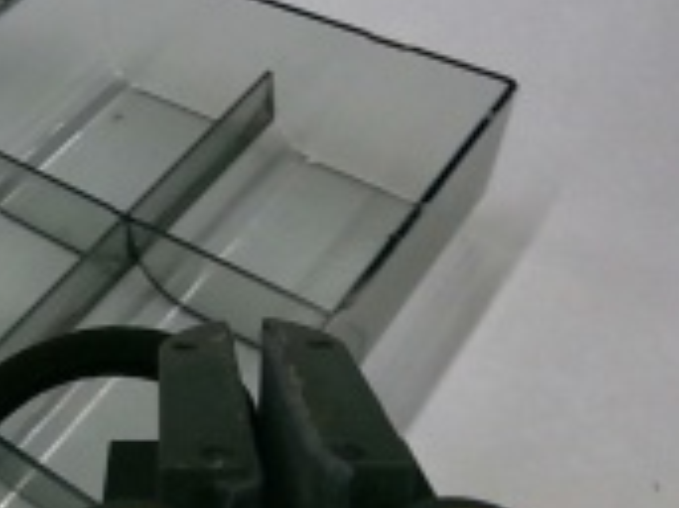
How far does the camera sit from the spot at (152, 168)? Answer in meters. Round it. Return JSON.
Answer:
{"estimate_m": 0.24}
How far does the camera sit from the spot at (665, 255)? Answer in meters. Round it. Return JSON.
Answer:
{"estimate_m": 0.23}
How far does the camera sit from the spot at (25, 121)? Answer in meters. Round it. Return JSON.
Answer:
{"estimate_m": 0.24}
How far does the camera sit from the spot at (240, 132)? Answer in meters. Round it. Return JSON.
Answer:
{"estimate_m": 0.22}
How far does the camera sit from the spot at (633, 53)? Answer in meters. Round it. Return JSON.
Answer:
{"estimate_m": 0.28}
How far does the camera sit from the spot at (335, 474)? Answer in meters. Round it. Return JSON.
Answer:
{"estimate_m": 0.07}
